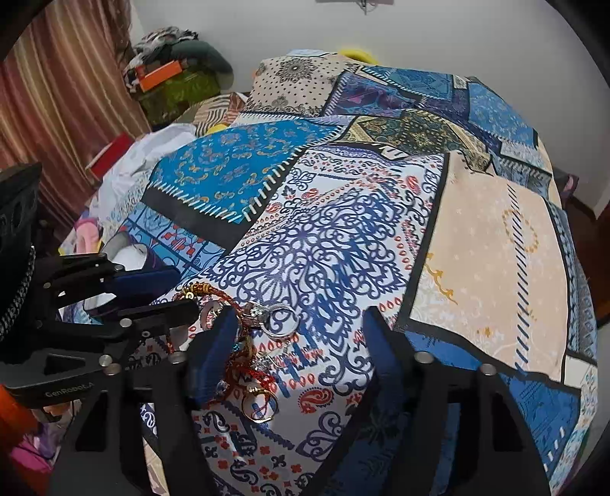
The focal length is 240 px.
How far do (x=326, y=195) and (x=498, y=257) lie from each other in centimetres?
16.5

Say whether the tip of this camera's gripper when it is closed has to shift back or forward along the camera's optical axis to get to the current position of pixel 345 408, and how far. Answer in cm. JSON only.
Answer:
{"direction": "back", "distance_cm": 3.4}

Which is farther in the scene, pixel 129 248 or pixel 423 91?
pixel 423 91

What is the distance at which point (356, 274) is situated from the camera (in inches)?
5.38

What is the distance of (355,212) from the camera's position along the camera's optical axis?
155 mm

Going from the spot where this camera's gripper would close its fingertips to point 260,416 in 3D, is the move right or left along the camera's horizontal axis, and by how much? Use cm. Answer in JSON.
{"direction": "left", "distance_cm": 1.9}

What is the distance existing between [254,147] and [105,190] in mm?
700

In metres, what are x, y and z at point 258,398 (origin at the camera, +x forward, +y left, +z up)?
(0.103, 0.020, -0.075)

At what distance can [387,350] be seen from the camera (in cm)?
8.1

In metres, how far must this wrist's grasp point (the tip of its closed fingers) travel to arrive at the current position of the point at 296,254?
0.039

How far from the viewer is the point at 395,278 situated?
5.35 inches

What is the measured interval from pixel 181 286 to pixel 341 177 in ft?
0.598

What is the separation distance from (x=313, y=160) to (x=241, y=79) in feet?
5.303

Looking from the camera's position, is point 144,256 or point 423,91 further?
point 423,91

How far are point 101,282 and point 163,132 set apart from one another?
3.051 ft

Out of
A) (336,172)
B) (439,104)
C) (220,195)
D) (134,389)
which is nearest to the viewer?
(134,389)

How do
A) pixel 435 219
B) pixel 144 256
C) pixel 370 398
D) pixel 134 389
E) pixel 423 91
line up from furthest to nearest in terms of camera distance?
pixel 423 91, pixel 144 256, pixel 435 219, pixel 370 398, pixel 134 389

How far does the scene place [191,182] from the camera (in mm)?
276

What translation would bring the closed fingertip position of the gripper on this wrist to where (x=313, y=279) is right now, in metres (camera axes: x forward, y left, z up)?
(0.007, -0.008, 0.021)

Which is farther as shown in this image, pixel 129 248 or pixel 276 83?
pixel 276 83

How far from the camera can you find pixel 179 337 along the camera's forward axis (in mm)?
131

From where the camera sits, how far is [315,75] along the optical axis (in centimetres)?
44.9

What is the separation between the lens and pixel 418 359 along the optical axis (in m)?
0.069

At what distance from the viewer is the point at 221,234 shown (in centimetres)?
22.8

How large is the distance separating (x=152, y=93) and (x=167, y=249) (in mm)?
1562

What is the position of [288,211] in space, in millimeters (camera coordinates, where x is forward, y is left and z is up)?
(227, 9, 39)

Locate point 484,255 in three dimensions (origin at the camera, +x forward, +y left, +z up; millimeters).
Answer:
(145, -150, -2)
